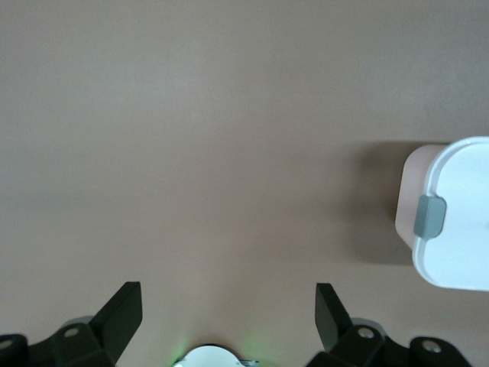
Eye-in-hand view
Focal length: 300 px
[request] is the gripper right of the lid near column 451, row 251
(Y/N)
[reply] N
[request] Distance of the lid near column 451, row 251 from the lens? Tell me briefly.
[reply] The depth is 0.447 meters.
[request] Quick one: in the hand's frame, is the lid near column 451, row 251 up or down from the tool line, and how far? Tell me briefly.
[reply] Move 0.062 meters down.
